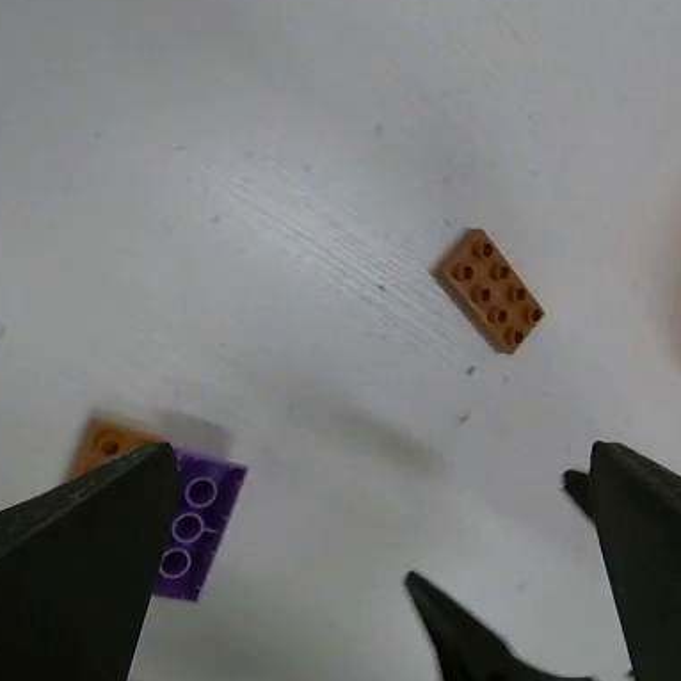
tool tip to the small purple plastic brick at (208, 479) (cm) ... 16.2
